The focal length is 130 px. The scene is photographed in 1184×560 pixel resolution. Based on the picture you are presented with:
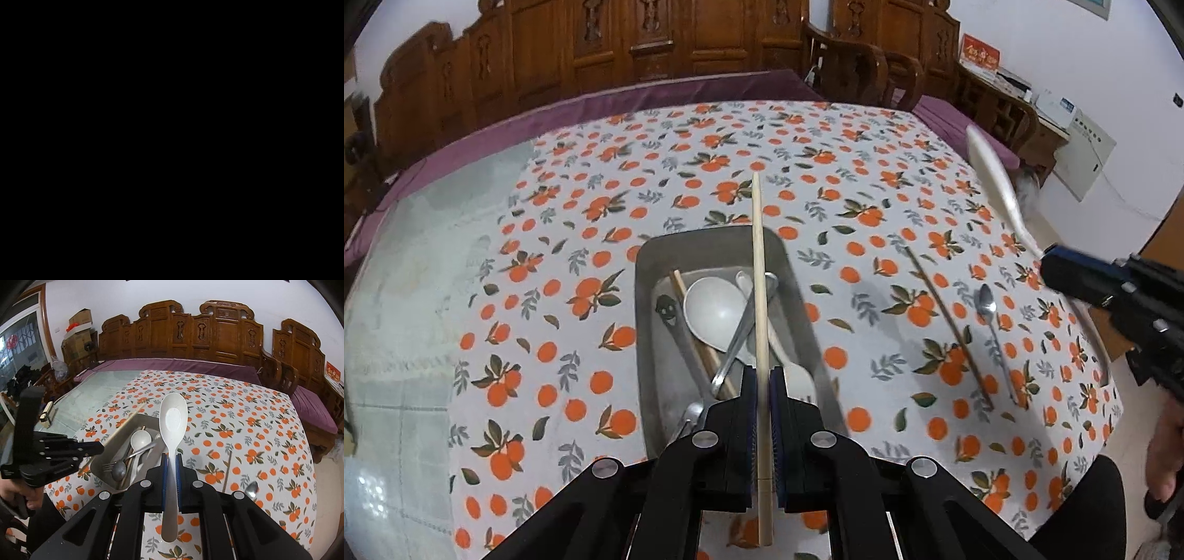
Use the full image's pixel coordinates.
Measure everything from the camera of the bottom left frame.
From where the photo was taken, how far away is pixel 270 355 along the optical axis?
72.8 cm

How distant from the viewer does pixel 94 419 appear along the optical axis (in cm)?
46.5

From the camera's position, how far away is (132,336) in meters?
1.300

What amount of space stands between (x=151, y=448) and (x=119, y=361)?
150.2 centimetres

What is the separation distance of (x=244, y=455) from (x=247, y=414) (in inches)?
6.92

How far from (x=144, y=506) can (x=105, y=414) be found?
0.488 m

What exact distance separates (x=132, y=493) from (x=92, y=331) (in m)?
2.449

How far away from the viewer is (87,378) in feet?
2.845

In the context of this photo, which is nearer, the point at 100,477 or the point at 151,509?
the point at 151,509

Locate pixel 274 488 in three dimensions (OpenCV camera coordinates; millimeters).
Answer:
(251, 153, 221)

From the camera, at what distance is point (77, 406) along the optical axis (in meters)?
0.572

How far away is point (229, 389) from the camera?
52.7 cm

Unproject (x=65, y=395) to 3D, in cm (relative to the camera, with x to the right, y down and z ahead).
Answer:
(-75.6, -21.3, 70.9)

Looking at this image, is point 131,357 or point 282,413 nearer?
point 282,413

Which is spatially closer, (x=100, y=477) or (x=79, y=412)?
(x=100, y=477)

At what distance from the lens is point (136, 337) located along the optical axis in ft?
4.259

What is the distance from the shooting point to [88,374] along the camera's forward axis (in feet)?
4.153
